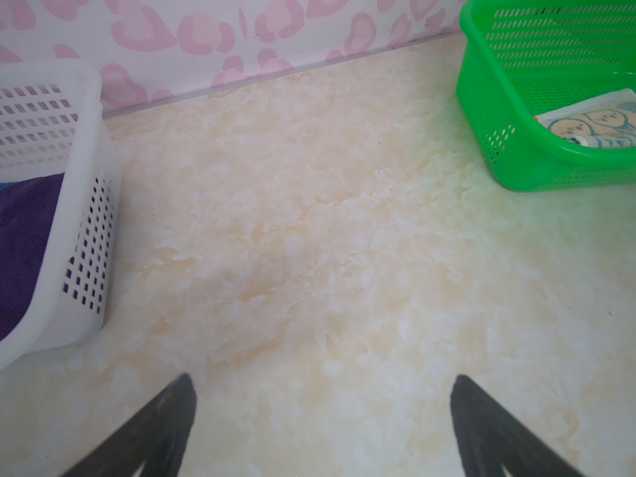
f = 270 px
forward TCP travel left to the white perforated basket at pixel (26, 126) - 248 mm
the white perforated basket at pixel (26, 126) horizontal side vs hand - left
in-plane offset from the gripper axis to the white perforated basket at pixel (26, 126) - 311 mm left, 60 mm up
